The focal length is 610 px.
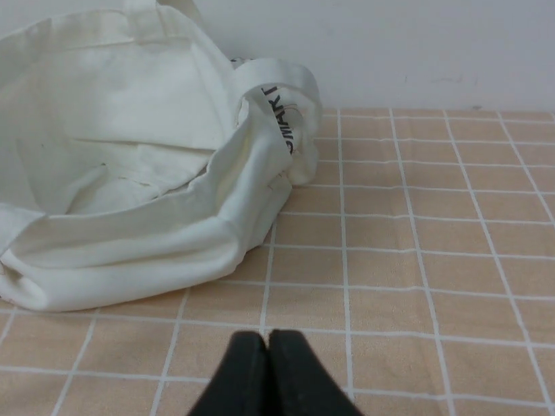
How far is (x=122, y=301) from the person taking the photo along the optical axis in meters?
0.351

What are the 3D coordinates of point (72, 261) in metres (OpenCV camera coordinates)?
(-0.112, 0.029, 0.328)

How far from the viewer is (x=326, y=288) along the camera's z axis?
378 mm

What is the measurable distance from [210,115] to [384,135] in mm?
171

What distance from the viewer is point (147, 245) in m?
0.322

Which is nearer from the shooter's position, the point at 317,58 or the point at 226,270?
the point at 226,270

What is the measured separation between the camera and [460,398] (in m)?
0.311

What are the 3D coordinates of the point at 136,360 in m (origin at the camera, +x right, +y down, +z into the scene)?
(-0.077, 0.083, 0.328)

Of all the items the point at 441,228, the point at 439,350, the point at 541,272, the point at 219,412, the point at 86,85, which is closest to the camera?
the point at 219,412

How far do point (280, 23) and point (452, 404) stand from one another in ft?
1.219

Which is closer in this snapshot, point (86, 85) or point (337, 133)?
point (86, 85)

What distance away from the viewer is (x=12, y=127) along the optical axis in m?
0.435

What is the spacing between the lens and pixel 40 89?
45.7 centimetres

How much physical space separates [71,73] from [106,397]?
26.4 cm

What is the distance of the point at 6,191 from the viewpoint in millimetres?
385

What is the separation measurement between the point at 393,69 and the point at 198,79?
0.208 metres

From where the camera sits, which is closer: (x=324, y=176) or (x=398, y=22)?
(x=324, y=176)

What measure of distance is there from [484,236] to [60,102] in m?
0.329

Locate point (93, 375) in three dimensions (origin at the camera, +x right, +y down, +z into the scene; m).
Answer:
(-0.098, 0.089, 0.320)

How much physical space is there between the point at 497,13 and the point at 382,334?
1.091 ft

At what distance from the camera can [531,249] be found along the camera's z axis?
41.1 cm

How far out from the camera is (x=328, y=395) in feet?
0.293

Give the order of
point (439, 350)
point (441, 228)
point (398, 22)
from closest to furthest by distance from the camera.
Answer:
point (439, 350) → point (441, 228) → point (398, 22)
